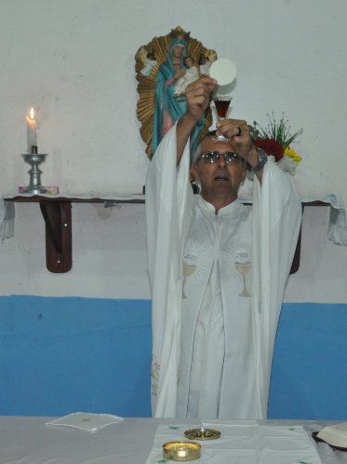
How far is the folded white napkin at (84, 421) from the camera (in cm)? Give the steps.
Opposite edges: (46, 425), (123, 418)
Actual span ≈ 21.6 cm
Apparent span = sqrt((123 - 46)^2 + (425 - 418)^2) = 77 px
Focal length ≈ 740 px
Depth = focal length * actual span / apparent span = 740 * 21.6 / 77 = 207.6 cm
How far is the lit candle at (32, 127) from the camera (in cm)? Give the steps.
Opposite edges: (30, 107), (32, 153)
Actual span ≈ 21.3 cm
Apparent span = sqrt((32 - 30)^2 + (153 - 107)^2) = 46 px
Depth = focal length * actual span / apparent span = 740 * 21.3 / 46 = 342.7 cm
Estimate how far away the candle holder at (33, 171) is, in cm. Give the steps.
Opposite edges: (34, 152), (33, 193)
Actual span ≈ 19.1 cm
Apparent span = sqrt((34 - 33)^2 + (193 - 152)^2) = 41 px
Depth = focal length * actual span / apparent span = 740 * 19.1 / 41 = 344.7 cm
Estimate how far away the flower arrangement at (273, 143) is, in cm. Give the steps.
Opposite edges: (253, 121), (300, 162)
Actual span ≈ 28.9 cm
Apparent span = sqrt((300 - 253)^2 + (162 - 121)^2) = 62 px
Depth = focal length * actual span / apparent span = 740 * 28.9 / 62 = 344.9 cm
